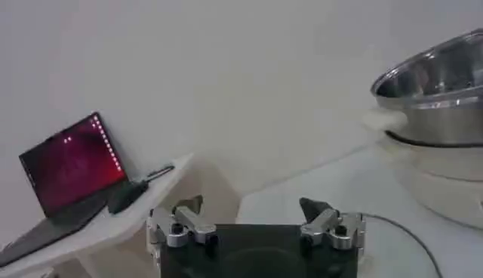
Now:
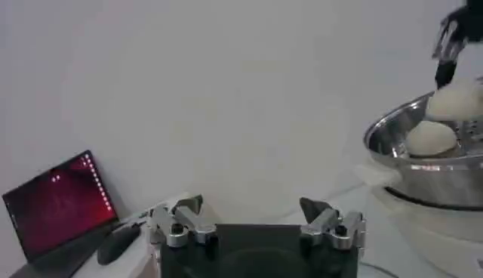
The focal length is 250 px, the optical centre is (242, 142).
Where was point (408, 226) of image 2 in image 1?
[411, 172]
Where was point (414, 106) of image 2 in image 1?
[430, 55]
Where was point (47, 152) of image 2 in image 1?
[58, 114]
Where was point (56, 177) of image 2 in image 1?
[68, 138]
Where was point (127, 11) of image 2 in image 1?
out of view
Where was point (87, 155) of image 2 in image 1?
[95, 117]
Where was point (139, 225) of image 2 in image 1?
[146, 181]
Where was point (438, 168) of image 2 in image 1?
[445, 105]
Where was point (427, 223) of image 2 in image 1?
[430, 166]
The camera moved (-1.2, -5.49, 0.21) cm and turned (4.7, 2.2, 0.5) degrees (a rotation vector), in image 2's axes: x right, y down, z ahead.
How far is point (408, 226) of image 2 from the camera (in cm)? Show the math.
Match in image 1: (411, 172)
Lens distortion: small
With the camera's turn undone = (411, 172) rotated by (-4.7, -2.2, -0.5) degrees = (400, 191)
Shift in y = 191 - 226 = -35 px
Pixels from centre = 191 - 142 = 49 px
Depth = (focal length * move down - pixels from centre * move ahead) / shift = (250 * (-5.49) - 49 * 0.21) / (-35) = (-1372.5 - 10.29) / (-35) = -1382.79 / (-35) = 39.5 cm
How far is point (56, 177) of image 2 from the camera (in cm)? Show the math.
Match in image 1: (68, 138)
Lens distortion: small
With the camera's turn undone = (68, 138) rotated by (-4.7, -2.2, -0.5) degrees = (53, 160)
Shift in y = 160 - 177 = -17 px
Pixels from centre = 160 - 142 = 18 px
Depth = (focal length * move down - pixels from centre * move ahead) / shift = (250 * (-5.49) - 18 * 0.21) / (-17) = (-1372.5 - 3.78) / (-17) = -1376.28 / (-17) = 81.0 cm
